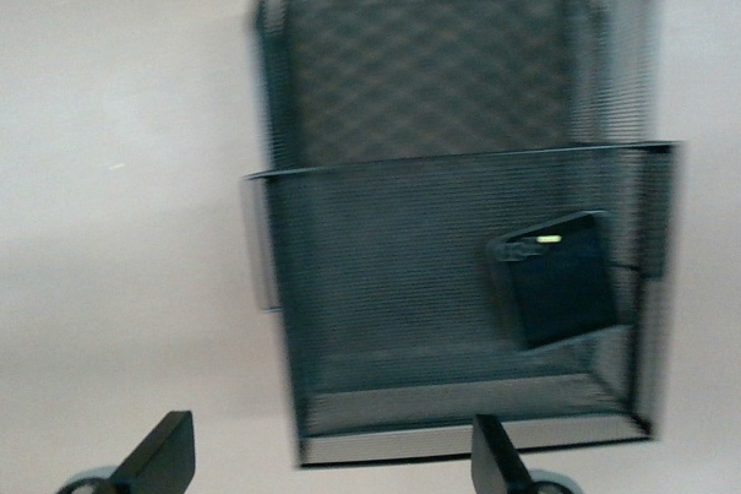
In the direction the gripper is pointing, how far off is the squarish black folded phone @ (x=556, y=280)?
142 millimetres.

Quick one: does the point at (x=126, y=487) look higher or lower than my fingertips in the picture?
Lower.

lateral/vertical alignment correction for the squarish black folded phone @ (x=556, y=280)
Right by 132 millimetres and up by 26 millimetres.

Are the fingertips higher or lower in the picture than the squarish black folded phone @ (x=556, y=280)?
Lower.

